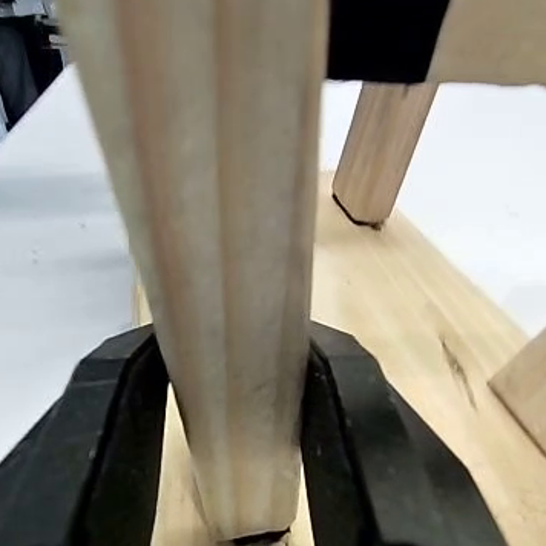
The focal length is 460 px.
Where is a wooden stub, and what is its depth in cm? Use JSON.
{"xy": [391, 112], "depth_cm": 23.0}
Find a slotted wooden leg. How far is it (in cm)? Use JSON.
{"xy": [197, 23], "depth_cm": 4.5}
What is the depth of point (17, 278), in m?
0.267
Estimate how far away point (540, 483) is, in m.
0.139
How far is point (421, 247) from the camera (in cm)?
25.6
